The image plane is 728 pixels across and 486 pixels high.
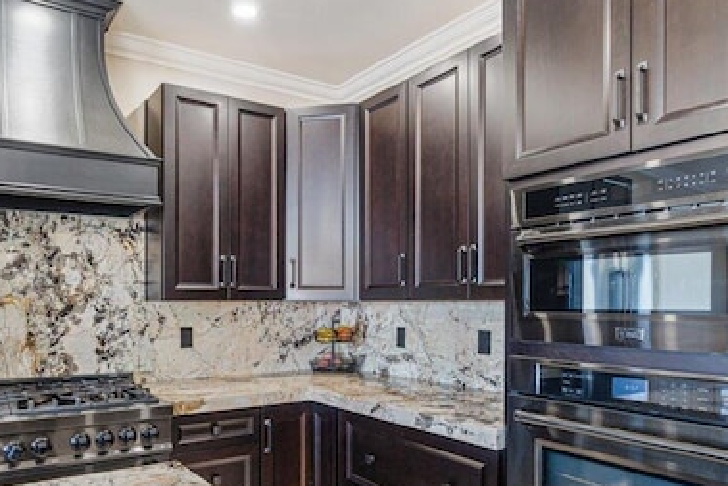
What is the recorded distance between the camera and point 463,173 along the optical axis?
265 centimetres

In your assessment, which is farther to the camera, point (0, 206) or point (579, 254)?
point (0, 206)

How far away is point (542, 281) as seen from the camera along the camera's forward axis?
1957 mm

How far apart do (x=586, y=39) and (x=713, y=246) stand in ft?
2.44

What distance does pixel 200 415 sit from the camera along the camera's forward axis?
2.61 meters

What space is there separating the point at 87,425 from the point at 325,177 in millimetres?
1799

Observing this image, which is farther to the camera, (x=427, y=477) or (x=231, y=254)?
(x=231, y=254)

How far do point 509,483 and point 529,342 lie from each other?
18.8 inches

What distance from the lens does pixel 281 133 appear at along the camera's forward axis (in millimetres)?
3366

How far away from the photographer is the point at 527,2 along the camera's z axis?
2.11 metres

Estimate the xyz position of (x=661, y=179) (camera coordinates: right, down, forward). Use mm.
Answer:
(779, -159, 1674)

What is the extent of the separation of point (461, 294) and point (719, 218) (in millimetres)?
1191

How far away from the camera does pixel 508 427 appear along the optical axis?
6.55 ft

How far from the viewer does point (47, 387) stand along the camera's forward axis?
8.99 feet

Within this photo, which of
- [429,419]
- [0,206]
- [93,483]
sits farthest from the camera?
[0,206]

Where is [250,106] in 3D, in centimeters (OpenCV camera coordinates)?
(-63, -73, 328)

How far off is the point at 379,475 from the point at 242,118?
1975 millimetres

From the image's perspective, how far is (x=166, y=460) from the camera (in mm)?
2431

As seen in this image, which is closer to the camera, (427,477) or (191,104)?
(427,477)

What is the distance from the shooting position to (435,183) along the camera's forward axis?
110 inches

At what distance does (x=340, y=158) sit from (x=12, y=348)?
6.45 feet

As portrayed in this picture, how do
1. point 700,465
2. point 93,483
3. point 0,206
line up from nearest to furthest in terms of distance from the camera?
point 93,483 → point 700,465 → point 0,206

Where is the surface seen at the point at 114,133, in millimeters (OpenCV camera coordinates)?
(-1161, -501, 2724)
